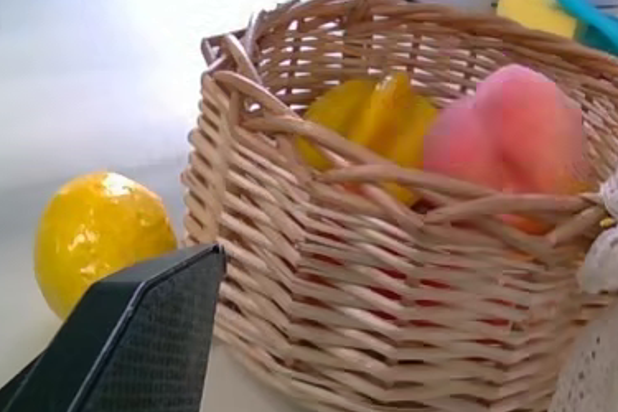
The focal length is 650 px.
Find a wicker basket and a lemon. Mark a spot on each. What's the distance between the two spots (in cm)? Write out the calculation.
Wicker basket: pixel (406, 322), depth ≈ 19.7 cm
Lemon: pixel (103, 224), depth ≈ 24.2 cm
Offset in the image plane ≈ 11.6 cm
Depth offset = 24.2 - 19.7 = 4.5 cm
Distance = √(offset in the image plane² + depth offset²) = √(11.6² + 4.5²) = 12.4 cm
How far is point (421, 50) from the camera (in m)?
0.326
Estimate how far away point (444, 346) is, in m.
0.200
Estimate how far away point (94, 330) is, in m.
0.067
